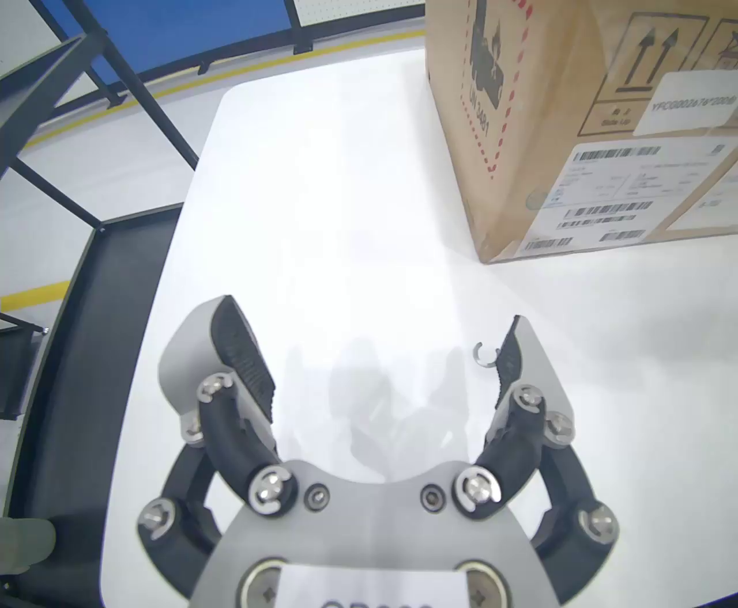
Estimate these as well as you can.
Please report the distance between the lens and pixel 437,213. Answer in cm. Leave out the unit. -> 24.8
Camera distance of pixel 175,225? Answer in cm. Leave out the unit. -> 64.7
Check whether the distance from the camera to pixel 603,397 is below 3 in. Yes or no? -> No.
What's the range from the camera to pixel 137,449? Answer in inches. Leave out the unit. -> 7.5
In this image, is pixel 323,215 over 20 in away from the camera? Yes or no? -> No.
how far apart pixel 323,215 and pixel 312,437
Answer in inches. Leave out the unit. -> 7.7
